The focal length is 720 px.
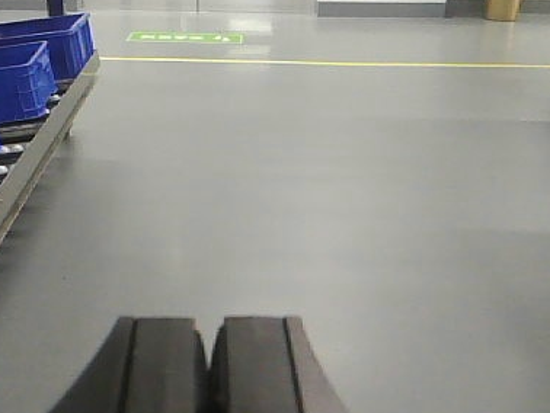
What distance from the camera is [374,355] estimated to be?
5.541ft

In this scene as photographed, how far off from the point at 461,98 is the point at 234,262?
1986 millimetres

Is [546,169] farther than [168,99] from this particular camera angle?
No

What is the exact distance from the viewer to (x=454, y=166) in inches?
109.00

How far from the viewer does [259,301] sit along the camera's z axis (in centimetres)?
186.0

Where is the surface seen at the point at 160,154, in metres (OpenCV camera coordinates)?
(-0.442, -0.201, 2.750)

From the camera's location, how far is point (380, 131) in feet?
10.198

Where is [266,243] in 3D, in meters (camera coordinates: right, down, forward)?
(-0.023, 0.110, 2.143)

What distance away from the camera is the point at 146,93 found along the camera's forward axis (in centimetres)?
349.6

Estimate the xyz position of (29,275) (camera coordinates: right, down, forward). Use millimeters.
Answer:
(-662, 189, 1901)

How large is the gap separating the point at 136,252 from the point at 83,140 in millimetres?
989

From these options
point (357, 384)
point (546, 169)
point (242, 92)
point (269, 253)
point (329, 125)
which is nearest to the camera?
point (357, 384)

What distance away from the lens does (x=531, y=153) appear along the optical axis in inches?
115.54

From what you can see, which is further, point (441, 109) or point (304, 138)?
point (441, 109)

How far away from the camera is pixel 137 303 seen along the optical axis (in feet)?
5.961

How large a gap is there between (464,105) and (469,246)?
4.802ft

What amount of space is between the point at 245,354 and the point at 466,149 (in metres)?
2.962

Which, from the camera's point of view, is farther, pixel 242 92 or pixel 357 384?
pixel 242 92

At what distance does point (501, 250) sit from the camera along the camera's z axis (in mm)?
2185

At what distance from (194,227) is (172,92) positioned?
1.500m

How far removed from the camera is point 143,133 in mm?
2973

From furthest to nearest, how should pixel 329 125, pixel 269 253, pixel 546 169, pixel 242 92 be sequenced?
pixel 242 92 > pixel 329 125 > pixel 546 169 > pixel 269 253

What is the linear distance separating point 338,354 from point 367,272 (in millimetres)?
390
